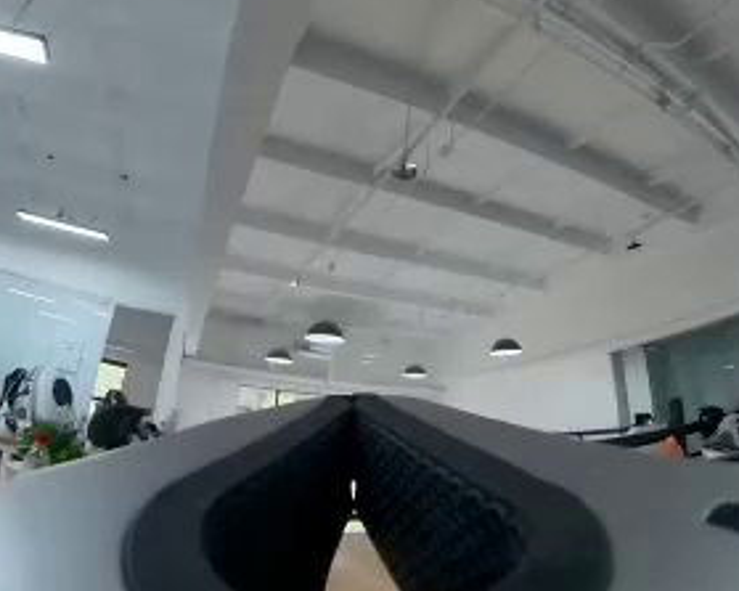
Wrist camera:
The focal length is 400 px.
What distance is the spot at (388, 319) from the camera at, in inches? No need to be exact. 312 in
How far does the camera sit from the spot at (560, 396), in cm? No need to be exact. 664 cm
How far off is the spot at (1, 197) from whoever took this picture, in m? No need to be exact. 4.59 m
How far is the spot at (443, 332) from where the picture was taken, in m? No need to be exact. 8.26 m
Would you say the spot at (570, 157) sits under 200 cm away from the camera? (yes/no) No
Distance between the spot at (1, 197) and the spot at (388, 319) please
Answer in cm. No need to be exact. 700 cm
